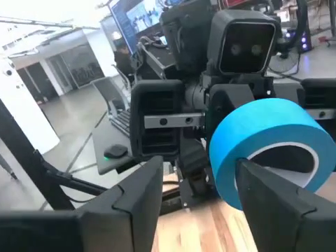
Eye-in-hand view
Q: how to center the jaws on the roll at [273, 143]? left or right, up or down, how much
A: Right by 0.03 m and up by 0.01 m
